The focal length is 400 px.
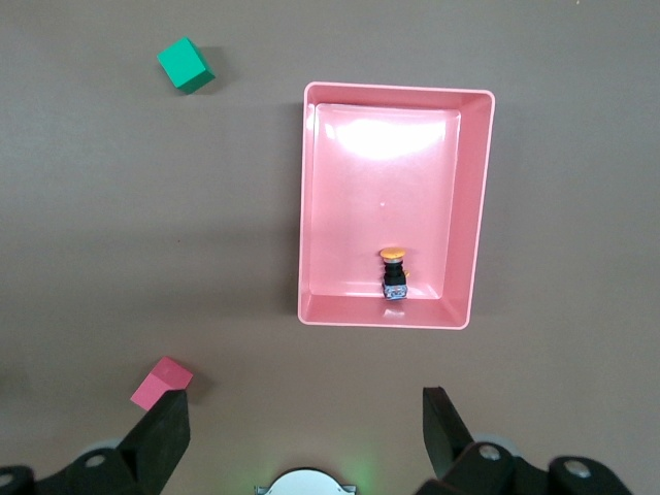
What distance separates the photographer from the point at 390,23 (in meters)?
0.568

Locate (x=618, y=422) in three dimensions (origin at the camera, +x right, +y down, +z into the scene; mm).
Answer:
(514, 312, 711)

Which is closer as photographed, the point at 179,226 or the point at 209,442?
the point at 179,226

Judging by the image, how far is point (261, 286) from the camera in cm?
65.3

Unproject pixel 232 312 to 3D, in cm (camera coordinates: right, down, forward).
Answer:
(-16.6, 10.6, 66.2)

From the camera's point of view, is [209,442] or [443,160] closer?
[443,160]

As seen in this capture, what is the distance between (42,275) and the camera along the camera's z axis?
2.118 ft

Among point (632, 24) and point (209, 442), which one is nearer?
point (632, 24)

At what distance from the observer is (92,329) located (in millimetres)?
667

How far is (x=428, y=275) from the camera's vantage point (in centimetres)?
65.2

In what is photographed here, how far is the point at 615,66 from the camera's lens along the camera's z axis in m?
0.583

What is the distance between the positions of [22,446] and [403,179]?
2.686 feet

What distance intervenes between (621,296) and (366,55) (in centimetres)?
56.9

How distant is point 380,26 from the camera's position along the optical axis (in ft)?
1.868

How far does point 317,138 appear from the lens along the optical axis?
60.5cm

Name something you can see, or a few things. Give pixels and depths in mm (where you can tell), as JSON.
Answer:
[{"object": "button", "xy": [393, 277], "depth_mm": 621}, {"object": "bin", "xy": [307, 206]}]

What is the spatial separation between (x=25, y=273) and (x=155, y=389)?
0.940 ft

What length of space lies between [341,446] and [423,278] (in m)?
0.341
